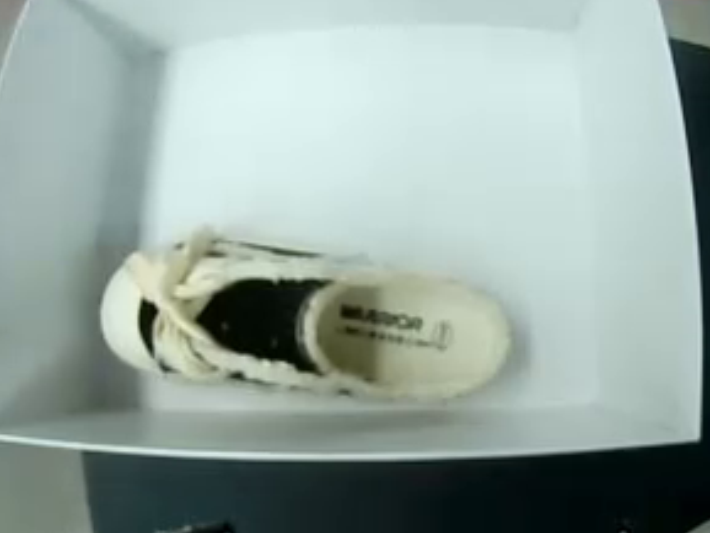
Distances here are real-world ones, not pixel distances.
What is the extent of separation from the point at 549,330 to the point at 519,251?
56 mm

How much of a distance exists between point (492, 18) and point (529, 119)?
8.7cm

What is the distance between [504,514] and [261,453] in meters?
0.20

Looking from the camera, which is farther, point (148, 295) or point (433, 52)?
point (433, 52)

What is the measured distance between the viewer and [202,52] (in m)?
0.39

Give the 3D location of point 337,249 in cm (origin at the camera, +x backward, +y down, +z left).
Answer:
(-35.1, -1.2, 1.2)

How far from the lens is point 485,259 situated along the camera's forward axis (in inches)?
13.33

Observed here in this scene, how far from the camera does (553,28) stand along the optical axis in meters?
0.36

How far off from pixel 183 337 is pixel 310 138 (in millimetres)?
170

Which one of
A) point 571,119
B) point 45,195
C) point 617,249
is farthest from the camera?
point 571,119

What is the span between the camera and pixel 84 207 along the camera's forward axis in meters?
0.36

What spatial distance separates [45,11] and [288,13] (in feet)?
0.60

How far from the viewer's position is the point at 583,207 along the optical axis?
337 mm

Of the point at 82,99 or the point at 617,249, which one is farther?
the point at 82,99

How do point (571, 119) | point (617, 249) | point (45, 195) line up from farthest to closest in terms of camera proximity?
point (571, 119)
point (45, 195)
point (617, 249)

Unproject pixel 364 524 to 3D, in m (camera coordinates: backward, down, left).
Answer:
(-0.321, 0.173, -0.004)

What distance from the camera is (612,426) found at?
0.752 ft

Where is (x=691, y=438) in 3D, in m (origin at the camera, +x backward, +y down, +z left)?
(-0.177, 0.069, -0.141)

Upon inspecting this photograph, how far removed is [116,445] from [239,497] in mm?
150

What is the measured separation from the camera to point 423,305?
0.31m

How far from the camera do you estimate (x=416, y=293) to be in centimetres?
31.4

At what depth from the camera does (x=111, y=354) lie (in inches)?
14.18

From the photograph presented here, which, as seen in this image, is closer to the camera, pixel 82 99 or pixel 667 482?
pixel 667 482
